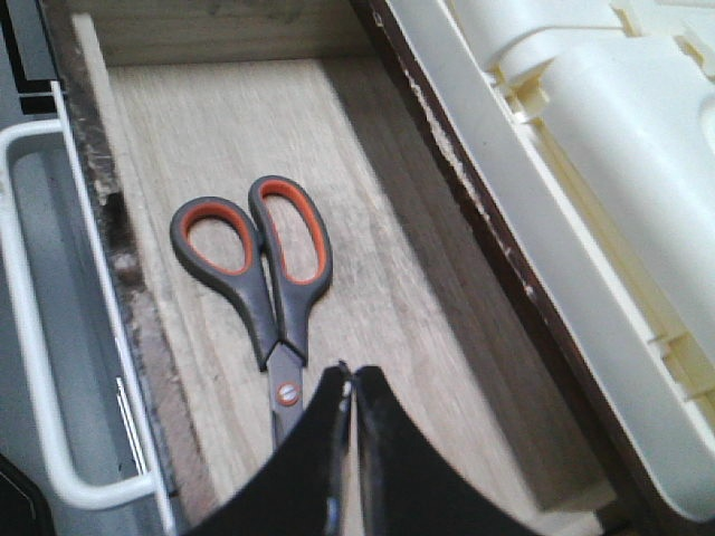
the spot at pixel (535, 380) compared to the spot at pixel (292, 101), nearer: The spot at pixel (535, 380)
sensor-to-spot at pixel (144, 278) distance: 20 centimetres
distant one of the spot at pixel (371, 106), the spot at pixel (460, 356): The spot at pixel (371, 106)
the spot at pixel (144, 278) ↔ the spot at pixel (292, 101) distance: 18 centimetres
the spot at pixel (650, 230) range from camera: 18 centimetres
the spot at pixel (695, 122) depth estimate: 19 centimetres
